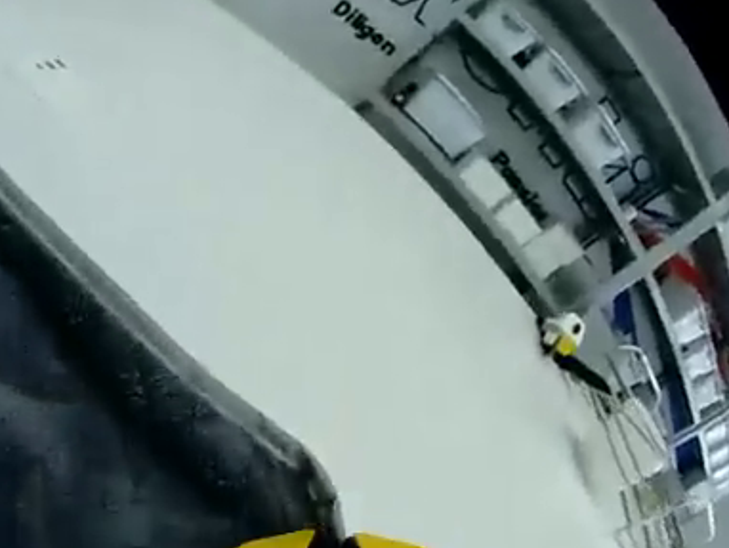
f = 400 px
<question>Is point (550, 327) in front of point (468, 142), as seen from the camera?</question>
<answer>Yes.</answer>
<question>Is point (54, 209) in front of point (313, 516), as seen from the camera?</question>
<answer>No.</answer>
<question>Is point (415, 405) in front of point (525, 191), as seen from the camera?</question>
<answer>Yes.</answer>
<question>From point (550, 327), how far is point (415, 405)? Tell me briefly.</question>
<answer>61.3 cm</answer>
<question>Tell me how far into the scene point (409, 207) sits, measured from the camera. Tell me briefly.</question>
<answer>Roughly 55.1 cm.</answer>
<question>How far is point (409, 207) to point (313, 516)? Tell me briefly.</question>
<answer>About 47.8 cm apart.</answer>
